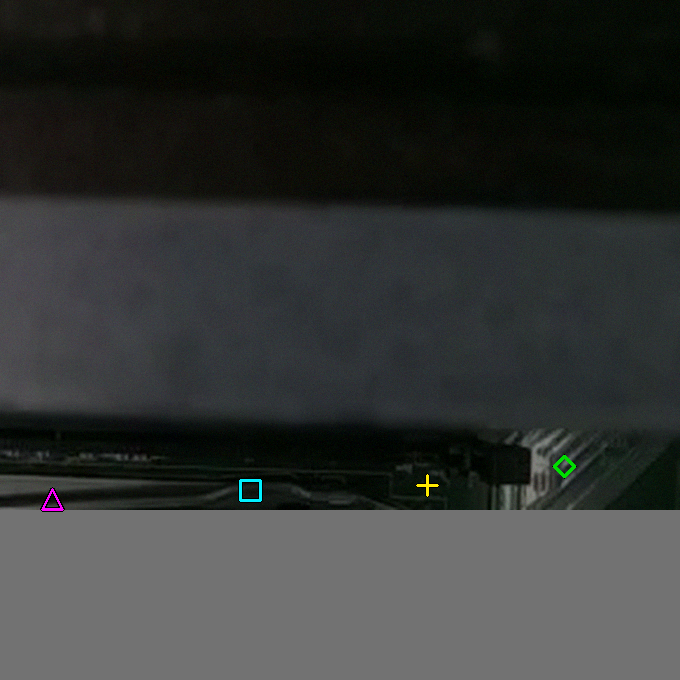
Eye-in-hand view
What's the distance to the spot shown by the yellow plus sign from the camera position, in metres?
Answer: 0.183
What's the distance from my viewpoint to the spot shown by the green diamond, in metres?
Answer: 0.187
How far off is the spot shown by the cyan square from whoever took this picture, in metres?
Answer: 0.176
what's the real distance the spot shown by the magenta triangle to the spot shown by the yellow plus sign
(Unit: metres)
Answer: 0.071
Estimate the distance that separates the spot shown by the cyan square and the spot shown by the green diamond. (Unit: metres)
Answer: 0.061
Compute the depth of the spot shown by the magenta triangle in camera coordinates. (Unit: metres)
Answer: 0.171
